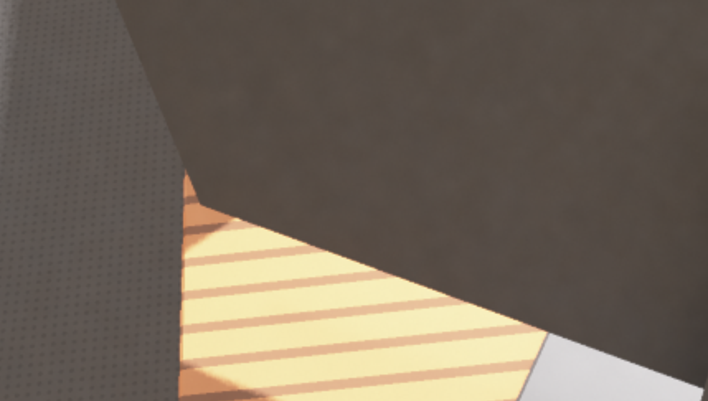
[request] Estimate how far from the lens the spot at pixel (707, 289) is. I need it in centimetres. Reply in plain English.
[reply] Looking through the camera, the spot at pixel (707, 289) is about 42.2 cm away.
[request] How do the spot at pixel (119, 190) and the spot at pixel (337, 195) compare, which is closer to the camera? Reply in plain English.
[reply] The spot at pixel (119, 190) and the spot at pixel (337, 195) differ in depth, and the closer of them is the spot at pixel (337, 195).
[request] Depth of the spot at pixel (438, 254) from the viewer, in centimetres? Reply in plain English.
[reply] The spot at pixel (438, 254) has a depth from the camera of 49.5 cm.
